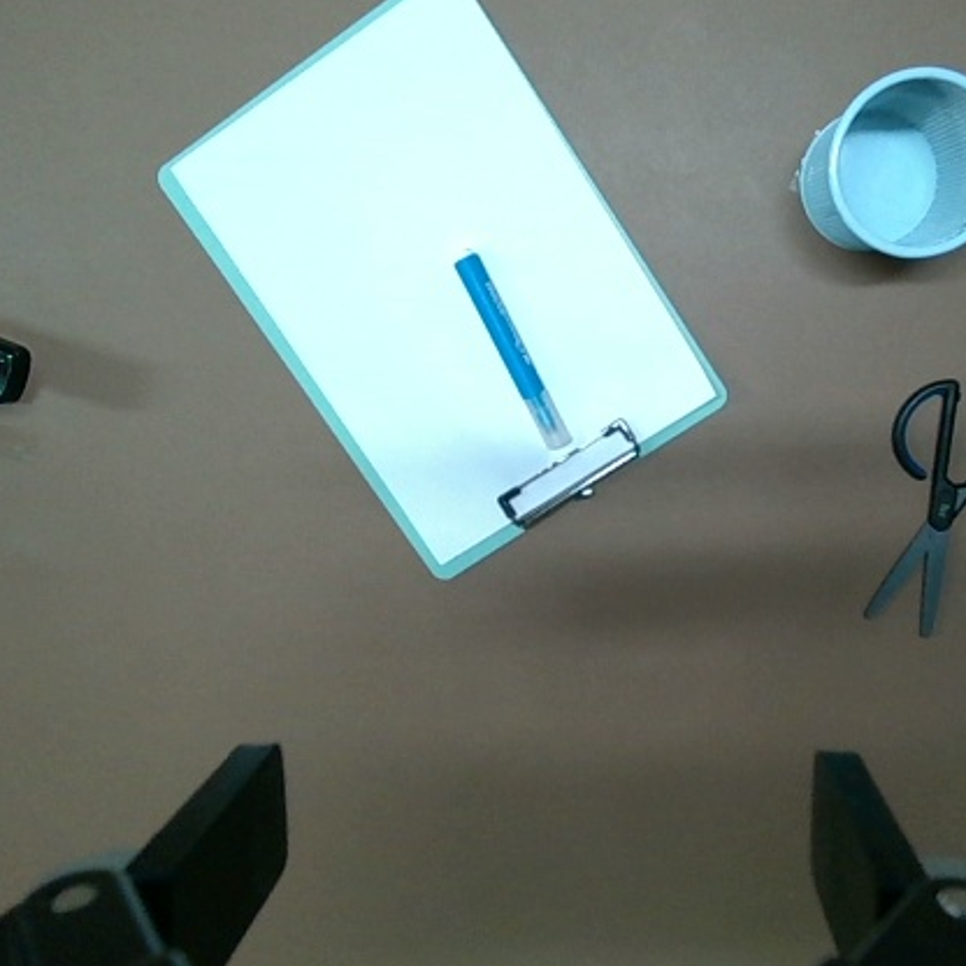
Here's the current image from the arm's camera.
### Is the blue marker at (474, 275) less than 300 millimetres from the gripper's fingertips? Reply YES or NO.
NO.

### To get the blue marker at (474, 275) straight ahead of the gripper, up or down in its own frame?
Up.

